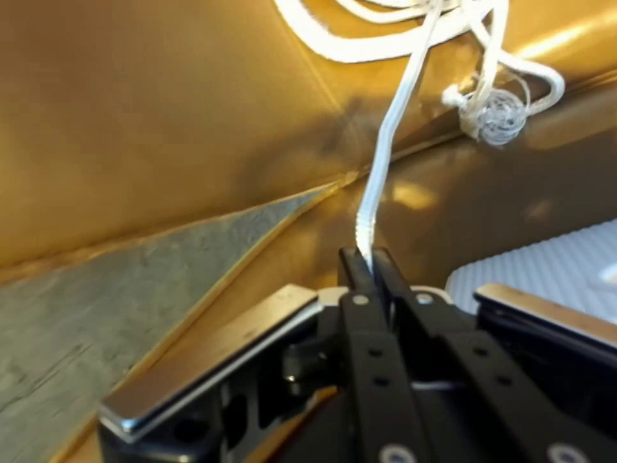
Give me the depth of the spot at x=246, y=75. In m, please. roughly 0.256 m
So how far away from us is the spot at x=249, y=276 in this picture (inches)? roughly 10.2 in
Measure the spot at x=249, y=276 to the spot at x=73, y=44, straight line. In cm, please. roughly 14.1 cm
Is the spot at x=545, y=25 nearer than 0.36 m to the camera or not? yes
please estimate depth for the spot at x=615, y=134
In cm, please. roughly 29.2 cm
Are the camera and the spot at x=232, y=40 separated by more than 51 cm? no
